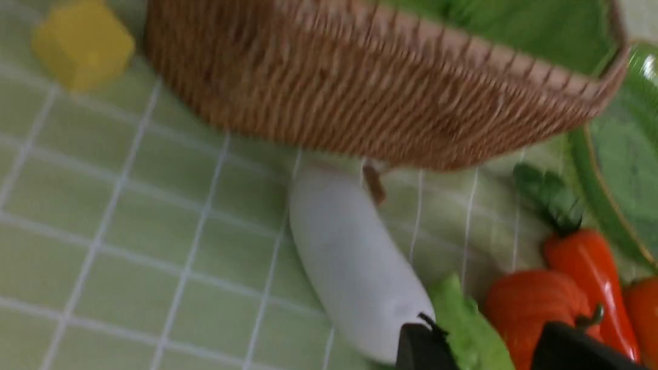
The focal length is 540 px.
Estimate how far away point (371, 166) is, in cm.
37.0
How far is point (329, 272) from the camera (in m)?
0.30
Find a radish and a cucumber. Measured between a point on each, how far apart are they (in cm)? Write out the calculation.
Radish: at (349, 266), depth ~ 29.3 cm
Cucumber: at (473, 345), depth ~ 31.3 cm
Gap in the image plane ~ 8.7 cm
Depth gap = 31.3 - 29.3 = 2.0 cm
Total distance = sqrt(gap in the image plane**2 + depth gap**2) = sqrt(8.7**2 + 2.0**2) = 8.9 cm
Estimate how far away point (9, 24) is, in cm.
28.3
